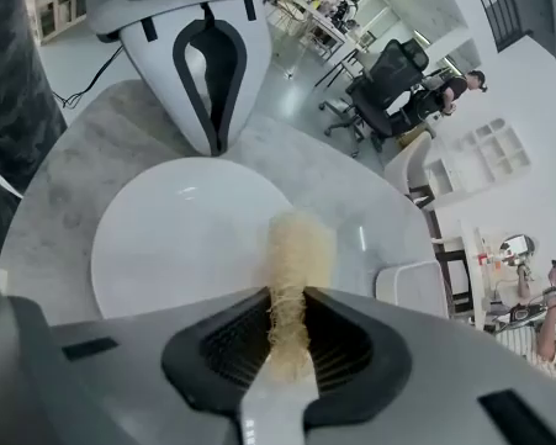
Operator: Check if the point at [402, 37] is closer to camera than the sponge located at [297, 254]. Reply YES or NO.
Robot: NO.
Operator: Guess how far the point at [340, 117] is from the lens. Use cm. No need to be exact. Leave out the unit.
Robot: 178
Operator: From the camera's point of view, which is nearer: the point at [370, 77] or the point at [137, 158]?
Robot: point at [137, 158]
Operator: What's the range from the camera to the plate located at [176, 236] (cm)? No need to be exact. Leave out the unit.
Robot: 12
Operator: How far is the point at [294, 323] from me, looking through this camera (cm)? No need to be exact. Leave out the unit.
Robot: 10
